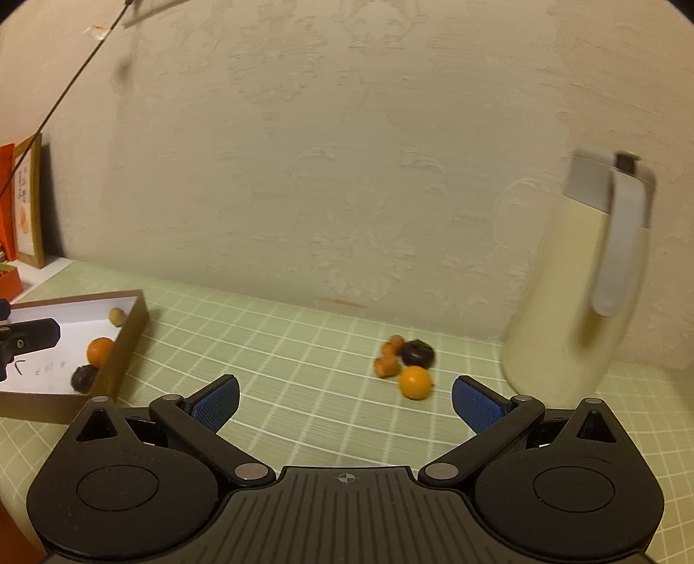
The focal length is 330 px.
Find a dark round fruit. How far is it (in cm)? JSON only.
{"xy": [415, 353], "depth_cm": 35.1}
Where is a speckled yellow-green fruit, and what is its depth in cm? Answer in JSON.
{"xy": [116, 316], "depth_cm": 37.8}
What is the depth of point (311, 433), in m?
0.275
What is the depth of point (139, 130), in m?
0.417
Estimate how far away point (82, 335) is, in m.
0.359
